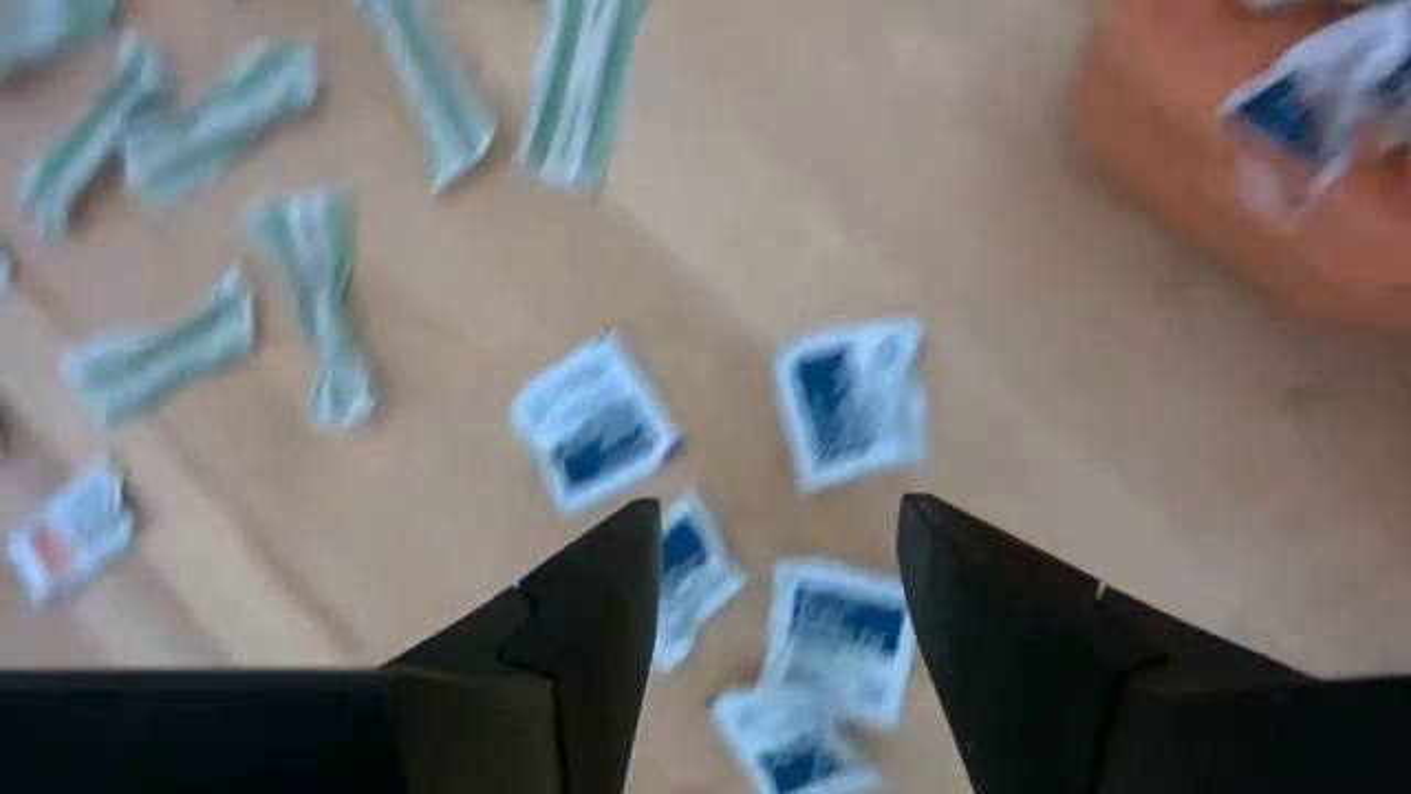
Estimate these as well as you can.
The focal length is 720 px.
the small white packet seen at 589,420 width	5 centimeters
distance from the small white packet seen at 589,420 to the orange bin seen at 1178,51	21 centimeters
